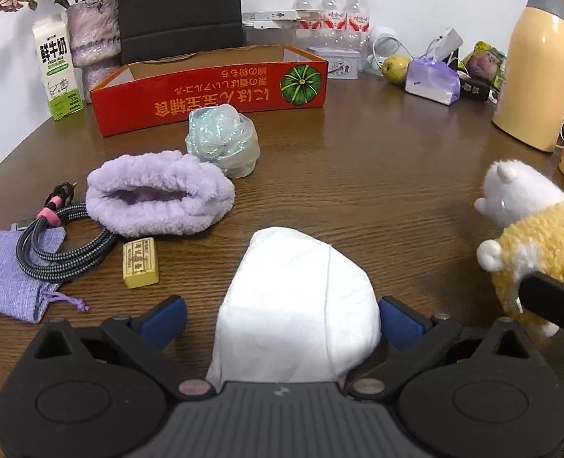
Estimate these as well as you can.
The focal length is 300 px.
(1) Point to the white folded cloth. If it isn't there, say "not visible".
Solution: (296,304)
